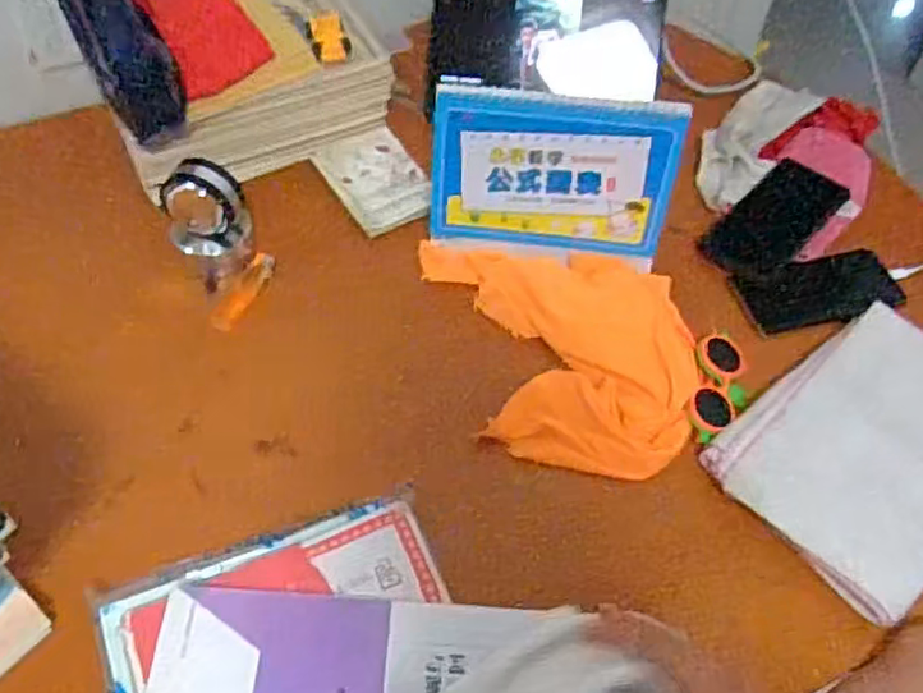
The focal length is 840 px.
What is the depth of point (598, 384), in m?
0.706
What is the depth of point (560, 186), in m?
0.729
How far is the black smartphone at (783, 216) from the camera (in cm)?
82.7
